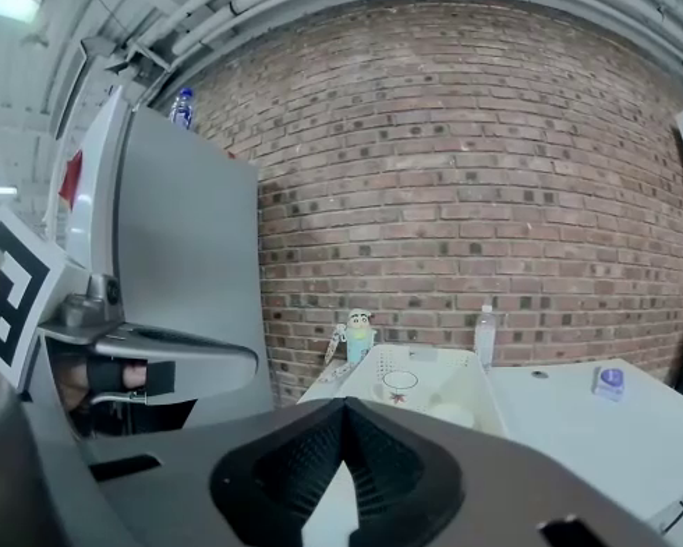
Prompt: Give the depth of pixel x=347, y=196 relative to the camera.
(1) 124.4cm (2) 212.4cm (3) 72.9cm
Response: (3) 72.9cm

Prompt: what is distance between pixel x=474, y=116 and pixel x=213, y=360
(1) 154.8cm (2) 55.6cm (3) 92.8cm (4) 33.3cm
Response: (3) 92.8cm

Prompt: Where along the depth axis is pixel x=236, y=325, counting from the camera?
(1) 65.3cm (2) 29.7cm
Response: (1) 65.3cm

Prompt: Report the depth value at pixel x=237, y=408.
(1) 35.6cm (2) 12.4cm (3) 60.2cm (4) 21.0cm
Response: (3) 60.2cm

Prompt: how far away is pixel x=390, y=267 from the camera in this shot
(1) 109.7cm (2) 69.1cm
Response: (2) 69.1cm

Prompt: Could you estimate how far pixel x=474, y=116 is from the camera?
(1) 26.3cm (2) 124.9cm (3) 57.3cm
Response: (3) 57.3cm

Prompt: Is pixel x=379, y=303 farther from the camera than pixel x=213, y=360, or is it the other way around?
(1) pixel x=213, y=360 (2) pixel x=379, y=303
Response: (2) pixel x=379, y=303

